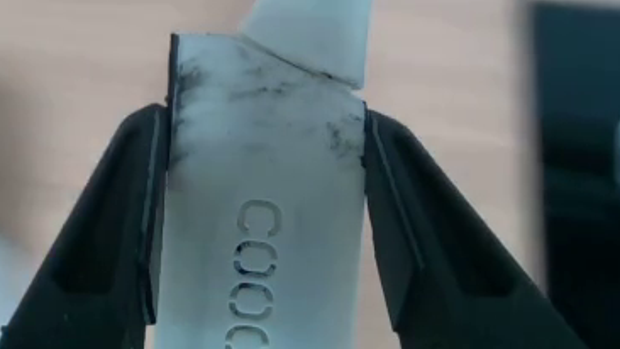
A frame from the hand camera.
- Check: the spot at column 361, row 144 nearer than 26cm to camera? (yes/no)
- Yes
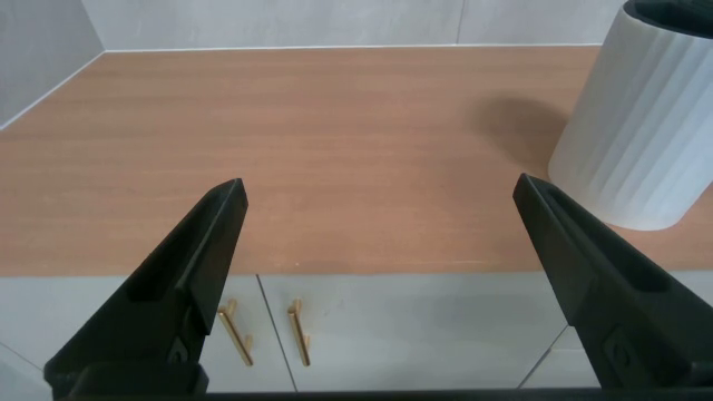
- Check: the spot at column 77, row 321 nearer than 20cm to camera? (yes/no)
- No
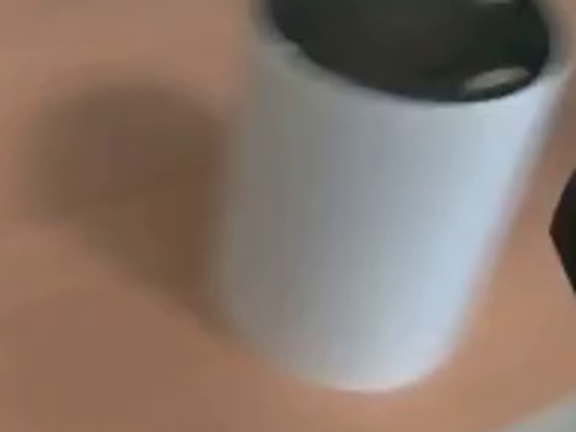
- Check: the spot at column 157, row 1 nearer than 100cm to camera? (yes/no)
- Yes
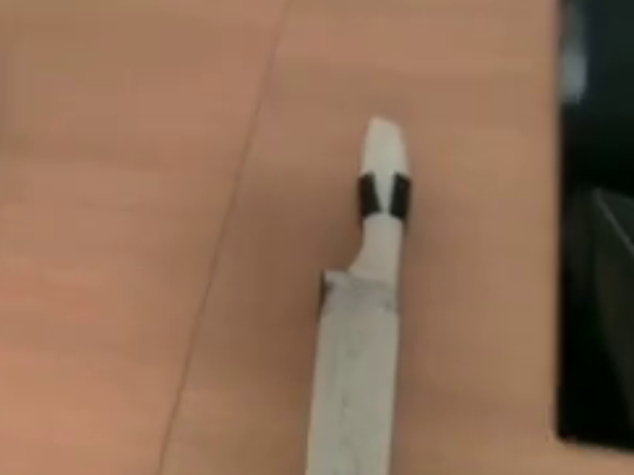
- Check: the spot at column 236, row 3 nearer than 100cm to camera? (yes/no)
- Yes
